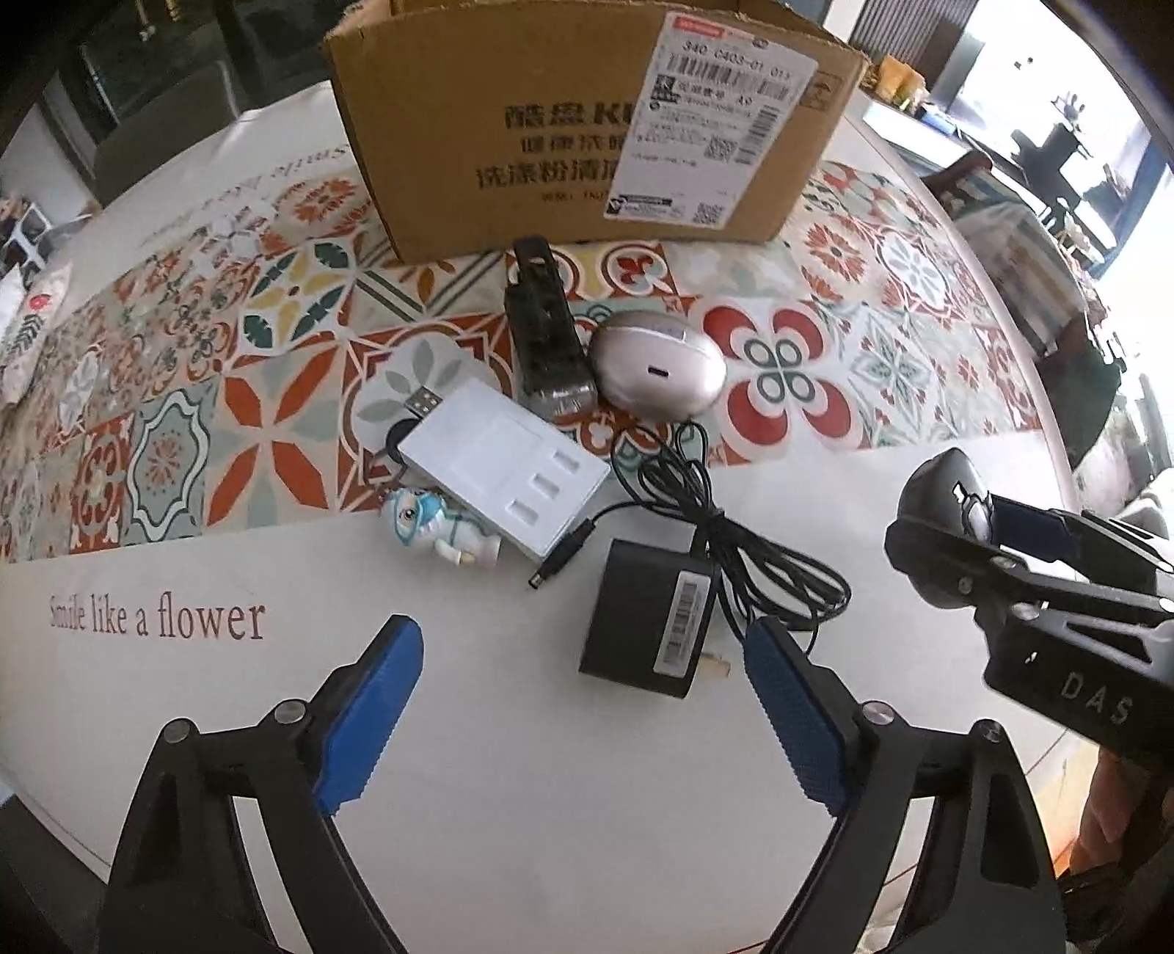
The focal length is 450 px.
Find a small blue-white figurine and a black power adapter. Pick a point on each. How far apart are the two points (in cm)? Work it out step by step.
Small blue-white figurine: at (417, 518), depth ≈ 16.1 cm
Black power adapter: at (654, 604), depth ≈ 15.3 cm
Gap in the image plane ≈ 9.1 cm
Depth gap = 16.1 − 15.3 = 0.8 cm
Distance = √(gap in the image plane² + depth gap²) = √(9.1² + 0.8²) = 9.1 cm
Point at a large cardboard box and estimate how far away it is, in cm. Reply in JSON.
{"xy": [486, 117], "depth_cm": 13.4}
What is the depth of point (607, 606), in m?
0.154
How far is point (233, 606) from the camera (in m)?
0.169
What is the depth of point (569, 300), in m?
0.219
